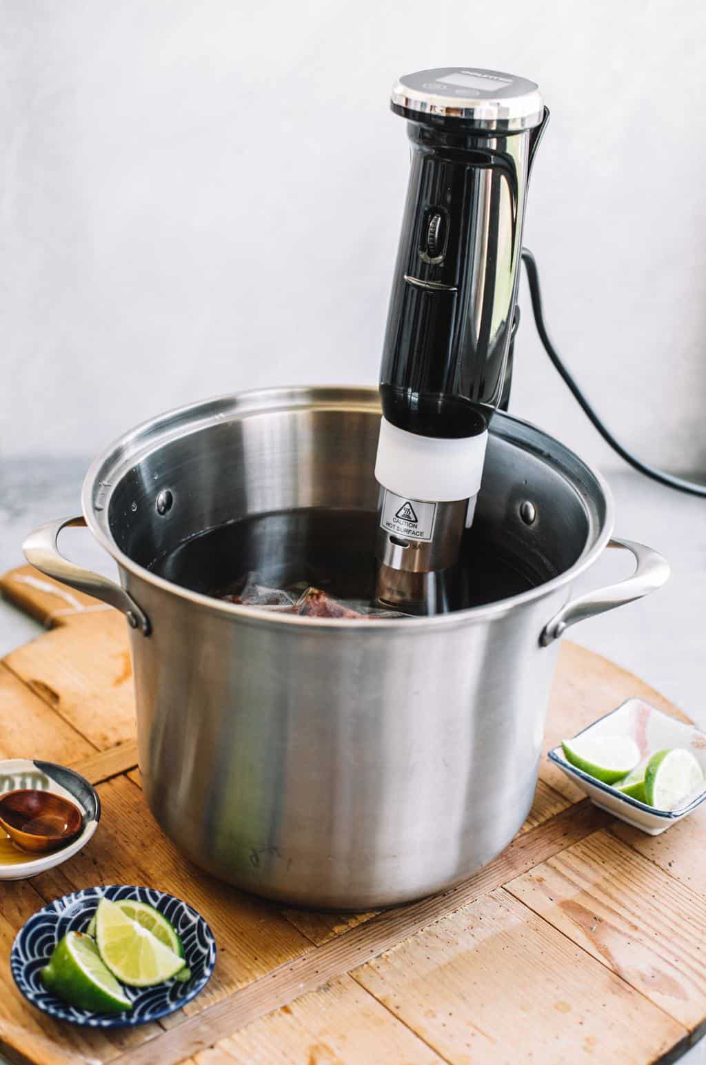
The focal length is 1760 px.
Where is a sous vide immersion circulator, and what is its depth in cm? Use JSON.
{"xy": [447, 314], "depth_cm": 86.3}
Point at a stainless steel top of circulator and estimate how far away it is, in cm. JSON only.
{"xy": [471, 97], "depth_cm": 82.5}
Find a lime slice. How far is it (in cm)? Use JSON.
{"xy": [83, 977], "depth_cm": 81.4}
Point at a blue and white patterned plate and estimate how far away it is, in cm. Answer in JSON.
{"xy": [78, 920], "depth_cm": 86.7}
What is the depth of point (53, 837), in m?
0.92
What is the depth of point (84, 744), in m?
1.02
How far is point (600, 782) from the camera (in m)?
0.97
